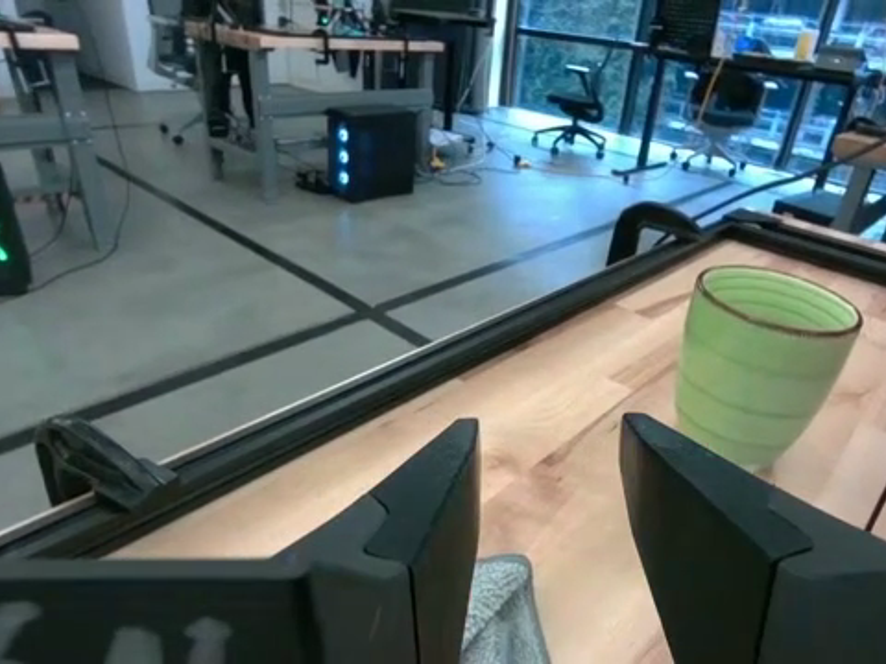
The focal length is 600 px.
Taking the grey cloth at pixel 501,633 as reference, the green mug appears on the right side in the photo.
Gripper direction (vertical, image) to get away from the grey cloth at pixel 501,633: up.
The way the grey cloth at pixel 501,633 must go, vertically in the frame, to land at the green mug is up.
